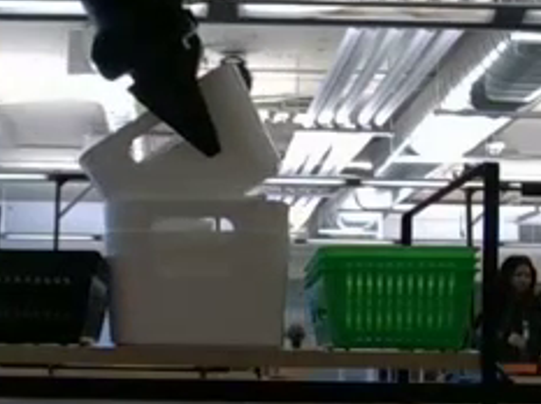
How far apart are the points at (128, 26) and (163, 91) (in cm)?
8.8
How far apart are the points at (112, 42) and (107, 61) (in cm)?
1.1
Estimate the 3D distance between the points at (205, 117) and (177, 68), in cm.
3.9
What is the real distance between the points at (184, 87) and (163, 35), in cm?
8.4
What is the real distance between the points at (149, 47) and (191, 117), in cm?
9.4
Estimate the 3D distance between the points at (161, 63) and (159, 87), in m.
0.026
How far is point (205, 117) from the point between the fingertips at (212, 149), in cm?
2.6
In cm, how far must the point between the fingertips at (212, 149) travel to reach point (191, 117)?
3.0
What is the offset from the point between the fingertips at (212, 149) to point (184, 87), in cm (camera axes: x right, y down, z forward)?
-2.0, -3.9, -2.4
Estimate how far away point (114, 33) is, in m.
0.445
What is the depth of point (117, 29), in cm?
44.4
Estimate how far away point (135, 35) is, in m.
0.445
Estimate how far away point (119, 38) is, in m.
0.445
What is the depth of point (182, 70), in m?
0.518
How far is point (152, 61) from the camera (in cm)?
50.4
